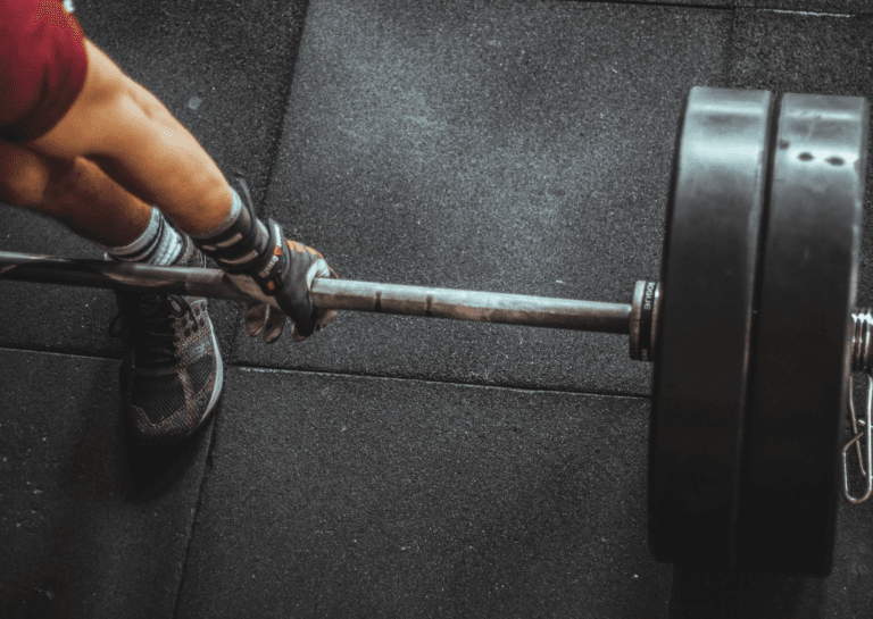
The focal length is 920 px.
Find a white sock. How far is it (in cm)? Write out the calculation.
Location: (151, 244)
Edges: (111, 257), (181, 235)
Apparent span = sqrt((181 - 111)**2 + (257 - 235)**2) = 73 px
Physical span ~ 9.4 cm
Depth = focal length * physical span / apparent span = 920 * 9.4 / 73 = 118.5 cm
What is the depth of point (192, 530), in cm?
127.2
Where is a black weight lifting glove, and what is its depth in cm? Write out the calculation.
Location: (269, 274)
Edges: (232, 222), (312, 333)
Apparent span = sqrt((312 - 232)**2 + (333 - 222)**2) = 137 px
Physical span ~ 15.2 cm
Depth = focal length * physical span / apparent span = 920 * 15.2 / 137 = 102.1 cm
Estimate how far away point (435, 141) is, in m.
1.420
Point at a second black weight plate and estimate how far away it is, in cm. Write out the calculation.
Location: (706, 326)
Edges: (686, 561), (726, 91)
Apparent span = sqrt((726 - 686)**2 + (561 - 91)**2) = 472 px
Physical span ~ 41.0 cm
Depth = focal length * physical span / apparent span = 920 * 41.0 / 472 = 79.9 cm
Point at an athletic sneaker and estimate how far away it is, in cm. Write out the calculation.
Location: (168, 361)
Edges: (166, 443), (184, 236)
Apparent span = sqrt((184 - 166)**2 + (443 - 236)**2) = 208 px
Physical span ~ 28.8 cm
Depth = focal length * physical span / apparent span = 920 * 28.8 / 208 = 127.4 cm
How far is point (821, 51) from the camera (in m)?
1.392
